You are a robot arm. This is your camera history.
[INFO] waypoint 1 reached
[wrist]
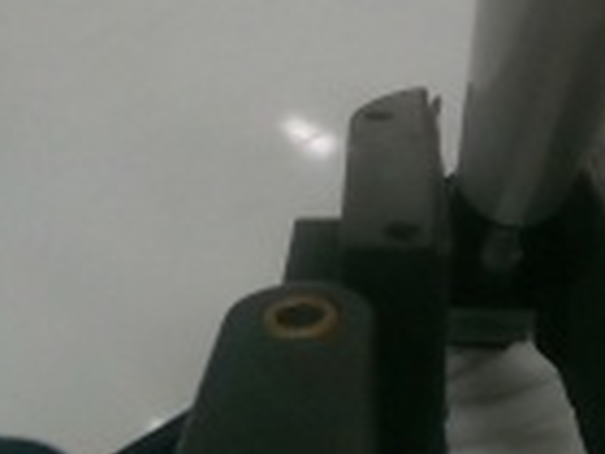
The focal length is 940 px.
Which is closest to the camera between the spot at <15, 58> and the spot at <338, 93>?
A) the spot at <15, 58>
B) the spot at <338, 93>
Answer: B
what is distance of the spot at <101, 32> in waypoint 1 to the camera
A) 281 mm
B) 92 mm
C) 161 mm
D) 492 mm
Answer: C
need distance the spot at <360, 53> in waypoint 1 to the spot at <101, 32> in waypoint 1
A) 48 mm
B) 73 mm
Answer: A
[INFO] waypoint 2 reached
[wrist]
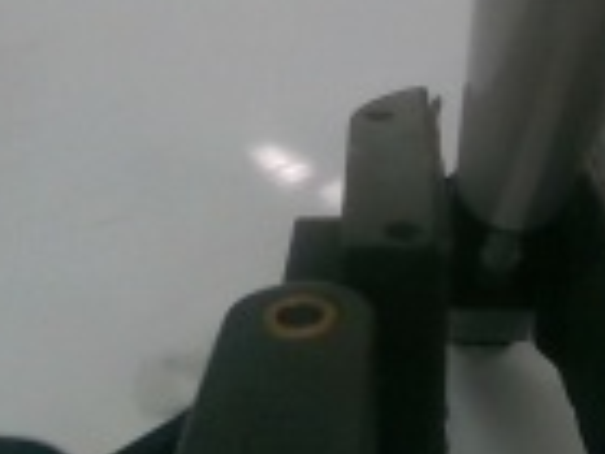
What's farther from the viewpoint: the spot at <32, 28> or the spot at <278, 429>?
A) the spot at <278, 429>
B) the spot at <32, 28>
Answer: B
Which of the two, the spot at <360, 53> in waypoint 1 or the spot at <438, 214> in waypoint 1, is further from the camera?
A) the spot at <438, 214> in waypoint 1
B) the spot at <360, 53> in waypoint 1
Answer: B
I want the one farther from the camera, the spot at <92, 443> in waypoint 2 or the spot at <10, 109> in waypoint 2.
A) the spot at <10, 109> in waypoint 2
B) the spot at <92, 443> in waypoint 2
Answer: A
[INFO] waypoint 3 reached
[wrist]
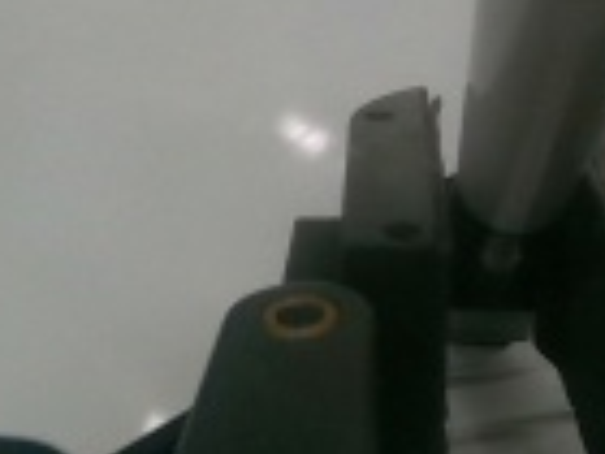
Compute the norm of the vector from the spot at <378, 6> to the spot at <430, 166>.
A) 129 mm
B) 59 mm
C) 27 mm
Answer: B
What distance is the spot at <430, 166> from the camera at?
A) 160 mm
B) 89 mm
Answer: B
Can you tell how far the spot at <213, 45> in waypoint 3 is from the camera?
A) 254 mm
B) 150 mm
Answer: B
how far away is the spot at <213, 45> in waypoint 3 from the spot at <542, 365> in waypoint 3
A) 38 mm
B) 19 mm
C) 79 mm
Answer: C
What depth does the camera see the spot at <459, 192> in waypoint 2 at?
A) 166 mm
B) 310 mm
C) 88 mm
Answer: C
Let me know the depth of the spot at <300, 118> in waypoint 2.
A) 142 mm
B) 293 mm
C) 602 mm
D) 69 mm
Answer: A
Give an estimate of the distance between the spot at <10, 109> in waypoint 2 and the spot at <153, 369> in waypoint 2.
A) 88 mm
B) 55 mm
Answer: B
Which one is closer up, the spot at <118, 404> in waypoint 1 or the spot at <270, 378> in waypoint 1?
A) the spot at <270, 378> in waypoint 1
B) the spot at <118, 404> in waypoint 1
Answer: A
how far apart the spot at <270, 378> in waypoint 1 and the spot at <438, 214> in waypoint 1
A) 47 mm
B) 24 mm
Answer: B
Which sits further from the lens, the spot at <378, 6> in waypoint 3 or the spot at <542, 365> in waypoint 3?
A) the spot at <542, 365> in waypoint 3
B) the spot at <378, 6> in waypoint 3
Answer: B
